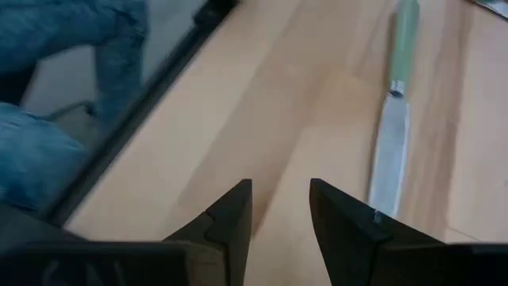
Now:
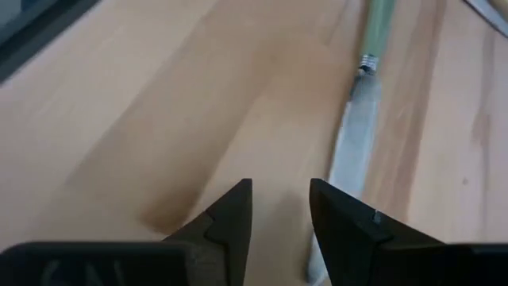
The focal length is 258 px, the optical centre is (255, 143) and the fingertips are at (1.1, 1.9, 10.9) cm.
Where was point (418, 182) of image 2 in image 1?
[457, 189]
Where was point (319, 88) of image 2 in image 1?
[356, 111]
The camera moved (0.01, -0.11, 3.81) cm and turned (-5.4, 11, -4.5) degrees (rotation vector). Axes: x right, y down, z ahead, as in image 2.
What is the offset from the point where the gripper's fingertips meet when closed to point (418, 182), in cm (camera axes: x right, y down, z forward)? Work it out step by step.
Match in image 1: (457, 189)
Lens distortion: small
Corrected for the turn = (457, 189) rotated by (5.4, -11, 4.5) degrees = (382, 172)
Disparity in x = 382 - 418 = -36 px
Pixels from centre = 382 - 255 = 127 px
Depth = (focal length × move right - pixels from centre × move ahead) / disparity = (258 × 0.01 - 127 × 3.81) / (-36) = (2.58 - 483.87) / (-36) = -481.29 / (-36) = 13.4 cm
Right of the camera = (x - centre x) × depth / focal length = (418 - 255) × 13.4 / 258 = 8.5 cm
Down from the camera = (y - centre y) × depth / focal length = (182 - 143) × 13.4 / 258 = 2.0 cm
From the fingertips = (right, down, depth) - fingertips = (8.5, 2.0, 13.4) - (1.1, 1.9, 10.9) = (7.4, 0.1, 2.5) cm
If I closed now, would that point be between the fingertips? no
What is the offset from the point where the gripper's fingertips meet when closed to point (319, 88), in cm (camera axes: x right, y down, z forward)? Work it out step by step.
Match in image 1: (356, 111)
Lens distortion: small
Corrected for the turn = (356, 111) rotated by (5.4, -11, 4.5) degrees = (306, 94)
Disparity in x = 306 - 319 = -13 px
Pixels from centre = 306 - 255 = 51 px
Depth = (focal length × move right - pixels from centre × move ahead) / disparity = (258 × 0.01 - 51 × 3.81) / (-13) = (2.58 - 194.31) / (-13) = -191.73 / (-13) = 14.7 cm
Right of the camera = (x - centre x) × depth / focal length = (319 - 255) × 14.7 / 258 = 3.6 cm
Down from the camera = (y - centre y) × depth / focal length = (88 - 143) × 14.7 / 258 = -3.1 cm
From the fingertips = (right, down, depth) - fingertips = (3.6, -3.1, 14.7) - (1.1, 1.9, 10.9) = (2.5, -5.0, 3.8) cm
If I closed now, would that point be between the fingertips? no
